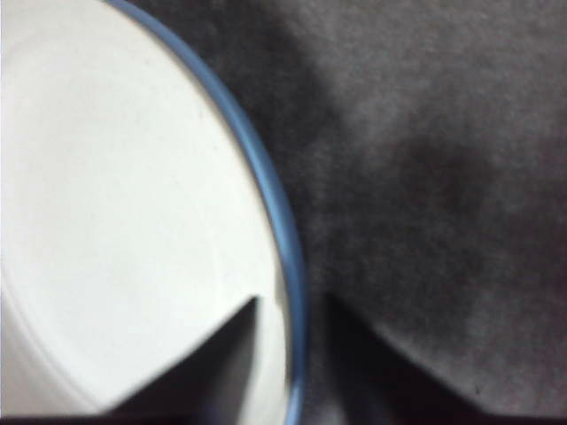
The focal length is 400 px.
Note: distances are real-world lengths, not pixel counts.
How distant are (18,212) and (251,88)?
0.487 ft

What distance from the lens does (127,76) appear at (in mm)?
136

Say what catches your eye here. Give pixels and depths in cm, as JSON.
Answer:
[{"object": "white plate", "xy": [115, 222], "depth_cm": 16.6}]

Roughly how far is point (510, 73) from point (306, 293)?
74 millimetres

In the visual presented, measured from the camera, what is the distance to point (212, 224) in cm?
13.5

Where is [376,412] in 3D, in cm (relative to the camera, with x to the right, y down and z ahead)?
(1.5, 3.6, 7.2)

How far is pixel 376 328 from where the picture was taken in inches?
4.74

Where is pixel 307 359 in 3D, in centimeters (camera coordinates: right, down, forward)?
(0.5, 4.6, 12.3)

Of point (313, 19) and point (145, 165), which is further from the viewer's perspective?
point (145, 165)

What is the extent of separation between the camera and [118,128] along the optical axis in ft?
0.491

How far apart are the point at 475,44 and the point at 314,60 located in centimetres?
4.1

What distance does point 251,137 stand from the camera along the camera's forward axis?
11.0 cm

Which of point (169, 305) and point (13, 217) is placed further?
point (13, 217)

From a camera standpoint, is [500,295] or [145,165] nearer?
[500,295]

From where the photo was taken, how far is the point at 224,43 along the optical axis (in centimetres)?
12.7

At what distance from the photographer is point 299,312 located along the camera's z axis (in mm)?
110

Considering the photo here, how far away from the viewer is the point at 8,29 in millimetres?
156
